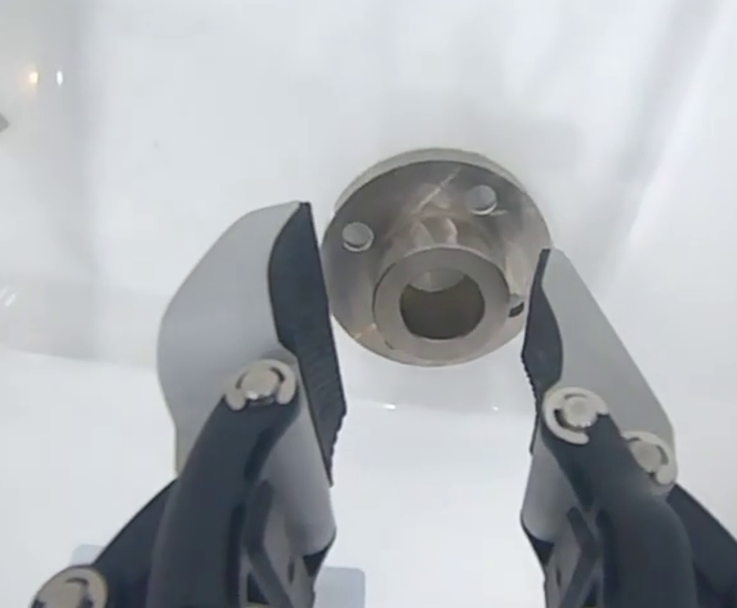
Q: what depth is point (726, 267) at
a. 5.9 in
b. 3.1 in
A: a
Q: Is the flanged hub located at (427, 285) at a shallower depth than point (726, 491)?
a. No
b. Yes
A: b
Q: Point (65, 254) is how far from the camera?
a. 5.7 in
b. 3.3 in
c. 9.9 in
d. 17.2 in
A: a
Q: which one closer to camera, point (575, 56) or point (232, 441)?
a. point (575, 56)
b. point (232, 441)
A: b
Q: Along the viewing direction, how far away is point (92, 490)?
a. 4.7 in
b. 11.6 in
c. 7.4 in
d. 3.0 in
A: c
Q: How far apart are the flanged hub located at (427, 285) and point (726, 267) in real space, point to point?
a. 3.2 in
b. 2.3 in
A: a
